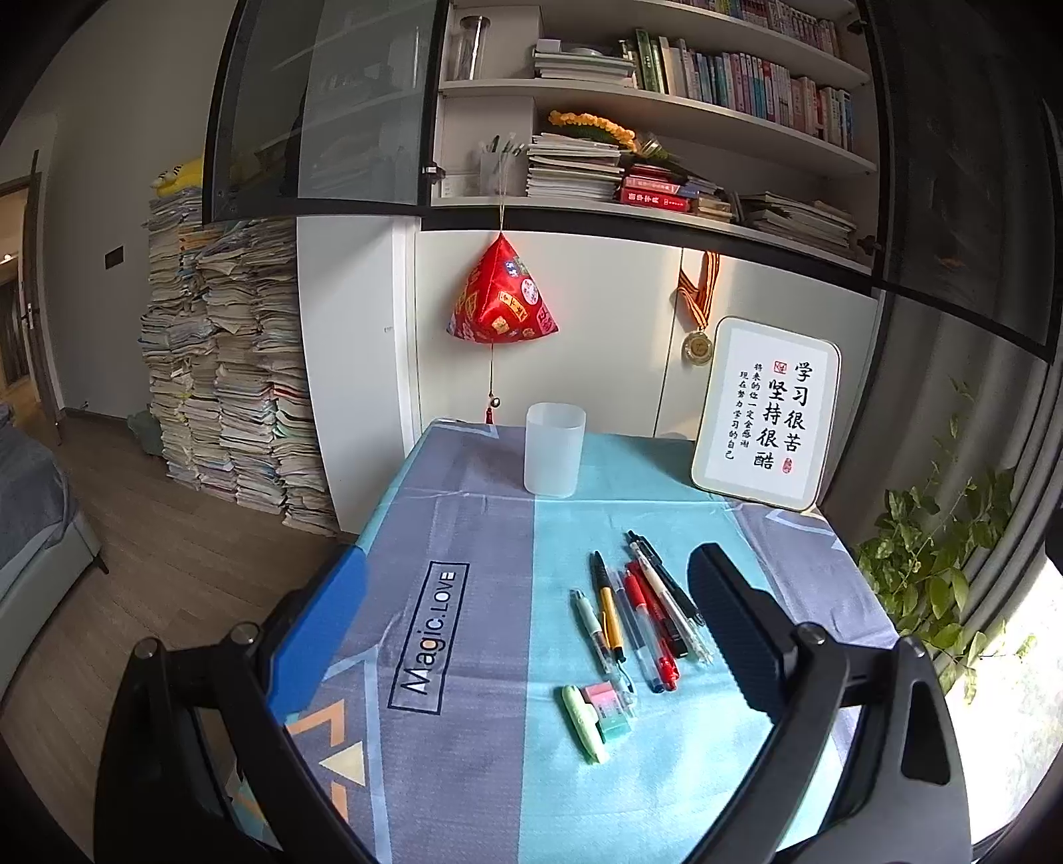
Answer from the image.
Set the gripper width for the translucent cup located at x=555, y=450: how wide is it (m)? Roughly 0.067 metres.
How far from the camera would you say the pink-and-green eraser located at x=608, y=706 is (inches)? Roughly 9.8 inches.
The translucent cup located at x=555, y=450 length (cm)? Roughly 11.6 centimetres.
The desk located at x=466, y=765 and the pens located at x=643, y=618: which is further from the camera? The pens.
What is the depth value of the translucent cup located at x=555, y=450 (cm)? Roughly 46.0 centimetres.
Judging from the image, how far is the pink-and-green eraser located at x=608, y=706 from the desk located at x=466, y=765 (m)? Roughly 0.112 metres.
